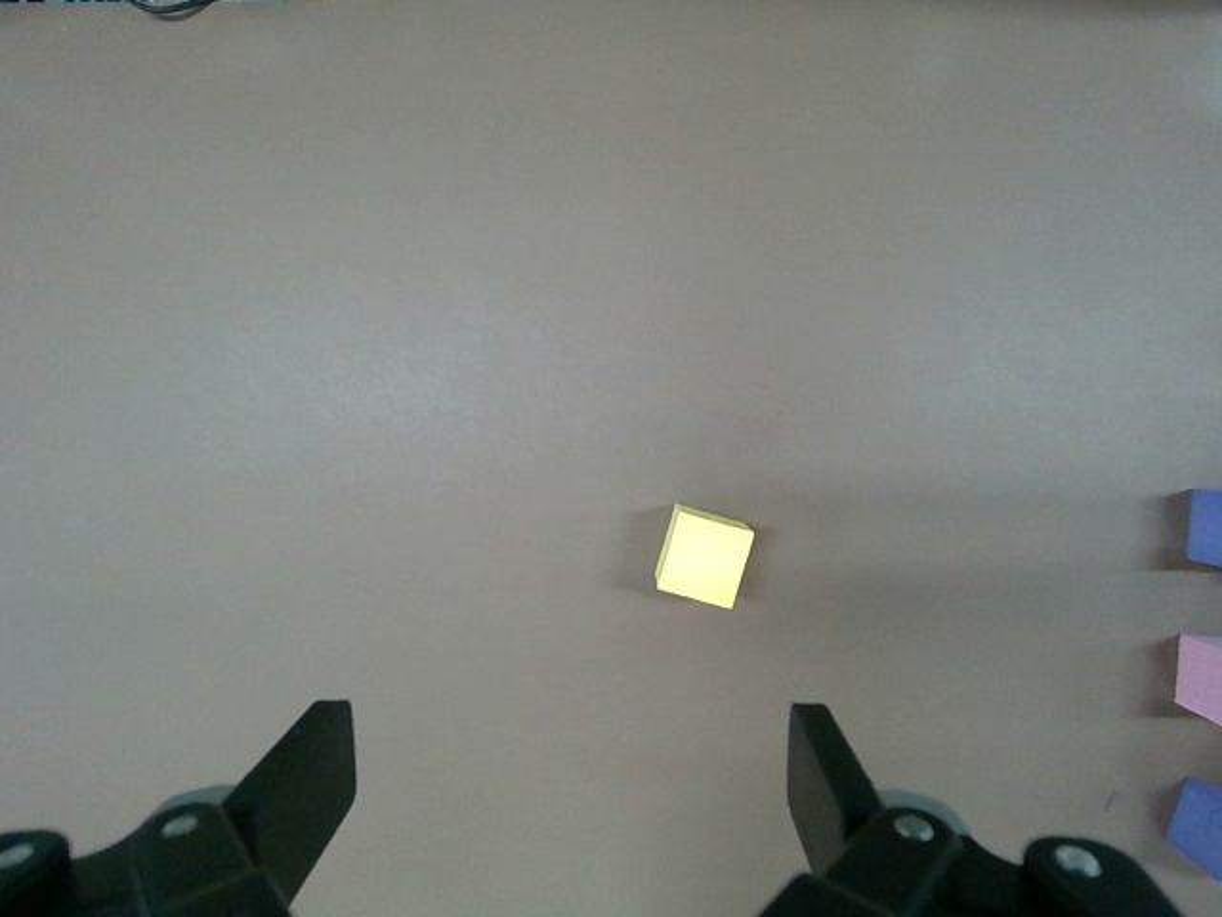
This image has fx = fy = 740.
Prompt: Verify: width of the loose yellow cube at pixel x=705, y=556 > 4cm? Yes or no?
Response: yes

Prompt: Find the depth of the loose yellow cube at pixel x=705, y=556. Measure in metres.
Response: 0.569m

